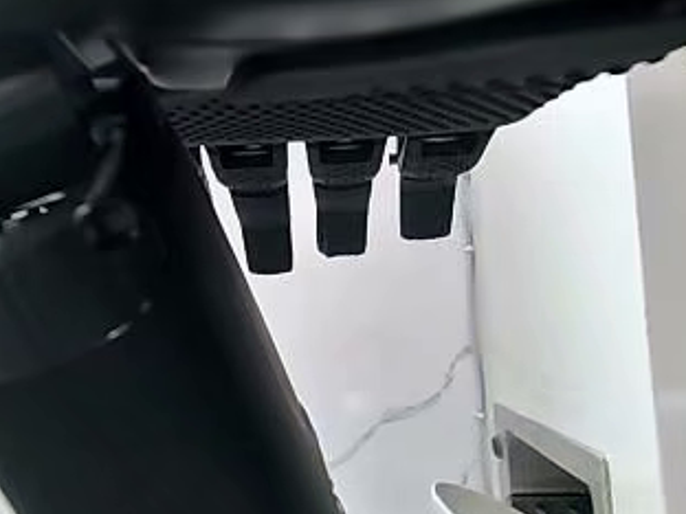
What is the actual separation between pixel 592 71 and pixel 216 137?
4.3cm

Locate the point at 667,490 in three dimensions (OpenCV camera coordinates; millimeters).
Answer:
(137, 101, 297)

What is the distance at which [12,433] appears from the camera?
0.183 feet

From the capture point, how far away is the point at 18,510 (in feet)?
0.200

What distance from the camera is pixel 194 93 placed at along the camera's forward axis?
61 mm

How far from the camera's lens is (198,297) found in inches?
2.36

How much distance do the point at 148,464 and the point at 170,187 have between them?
2.6 cm

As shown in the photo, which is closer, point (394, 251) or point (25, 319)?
point (25, 319)

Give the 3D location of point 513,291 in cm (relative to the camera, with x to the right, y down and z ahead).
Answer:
(13.7, 2.9, 56.8)

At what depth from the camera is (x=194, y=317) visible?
5.9 centimetres

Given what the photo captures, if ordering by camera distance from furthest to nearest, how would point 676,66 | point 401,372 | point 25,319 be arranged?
point 401,372, point 676,66, point 25,319

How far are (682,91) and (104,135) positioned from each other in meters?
0.316

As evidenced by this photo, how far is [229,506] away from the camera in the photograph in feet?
0.205

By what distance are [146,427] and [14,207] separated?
2.3cm

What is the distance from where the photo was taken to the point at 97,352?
0.054 metres

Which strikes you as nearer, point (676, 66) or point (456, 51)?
point (456, 51)

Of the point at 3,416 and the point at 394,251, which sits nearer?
the point at 3,416

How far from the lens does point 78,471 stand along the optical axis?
0.058 metres

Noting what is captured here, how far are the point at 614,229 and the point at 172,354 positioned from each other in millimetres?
315

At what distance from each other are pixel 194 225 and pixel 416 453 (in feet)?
2.512

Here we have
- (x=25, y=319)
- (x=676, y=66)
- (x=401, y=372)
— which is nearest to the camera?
(x=25, y=319)

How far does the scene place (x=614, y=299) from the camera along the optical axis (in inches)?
13.45

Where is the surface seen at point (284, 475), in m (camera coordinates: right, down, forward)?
(-0.006, 0.023, 0.066)
